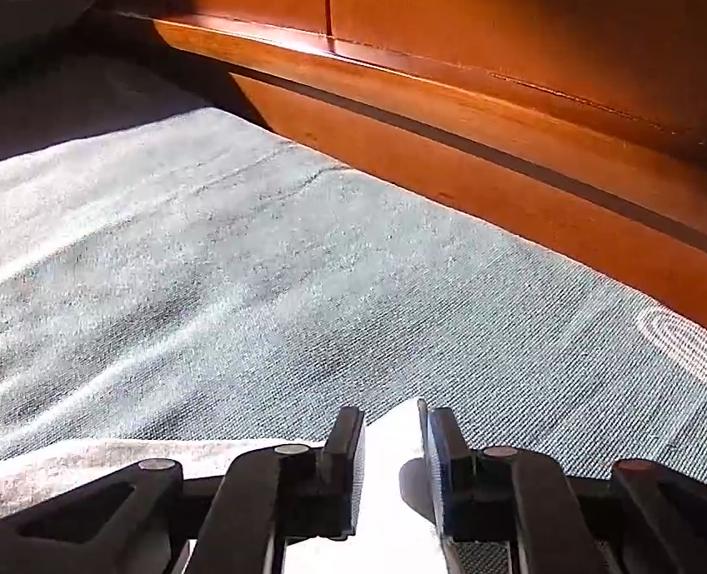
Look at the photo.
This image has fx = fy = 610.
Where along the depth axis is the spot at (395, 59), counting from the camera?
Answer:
32.2 cm.
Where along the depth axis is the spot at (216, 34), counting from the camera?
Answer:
44.0 cm.
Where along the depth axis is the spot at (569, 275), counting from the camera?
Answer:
27.2 cm.
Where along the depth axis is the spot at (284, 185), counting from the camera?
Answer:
36.9 cm.
